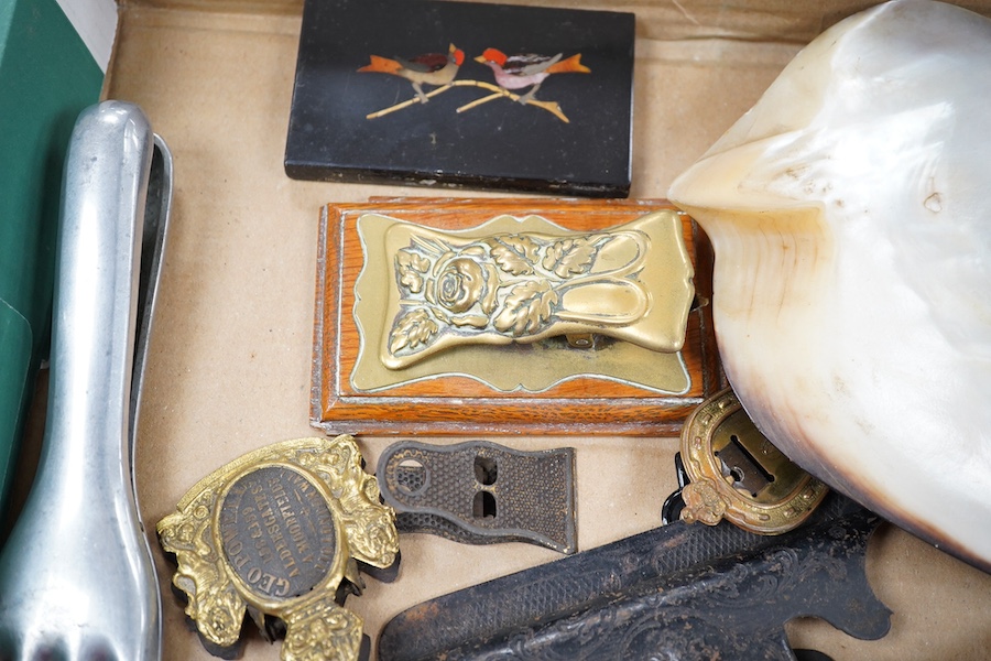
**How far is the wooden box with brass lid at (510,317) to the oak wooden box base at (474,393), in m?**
0.033

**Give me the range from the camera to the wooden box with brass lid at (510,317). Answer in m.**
0.485

